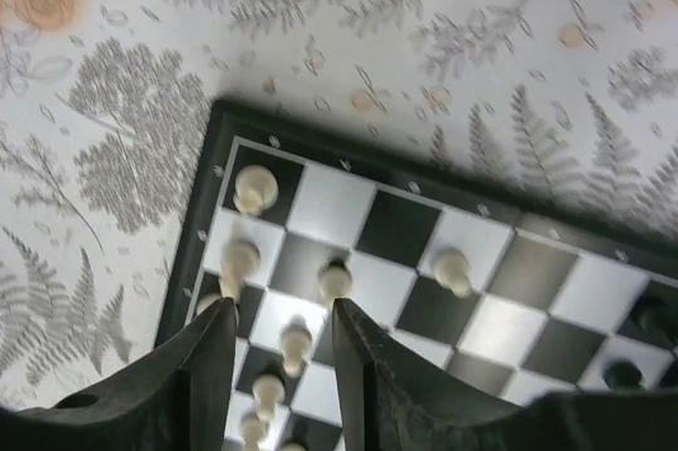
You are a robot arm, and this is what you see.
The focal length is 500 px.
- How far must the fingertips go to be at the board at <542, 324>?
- 0.147 m
